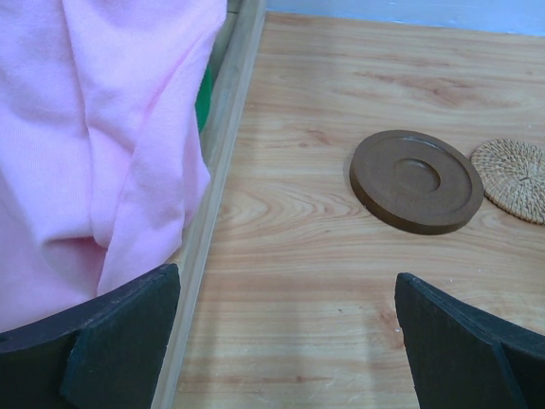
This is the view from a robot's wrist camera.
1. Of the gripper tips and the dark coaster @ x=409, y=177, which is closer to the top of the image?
the dark coaster @ x=409, y=177
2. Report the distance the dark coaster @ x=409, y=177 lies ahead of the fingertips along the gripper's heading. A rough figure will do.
15 cm
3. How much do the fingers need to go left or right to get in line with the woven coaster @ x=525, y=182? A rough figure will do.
right by 20 cm
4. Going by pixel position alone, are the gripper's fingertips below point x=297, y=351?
no
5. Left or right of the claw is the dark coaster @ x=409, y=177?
right
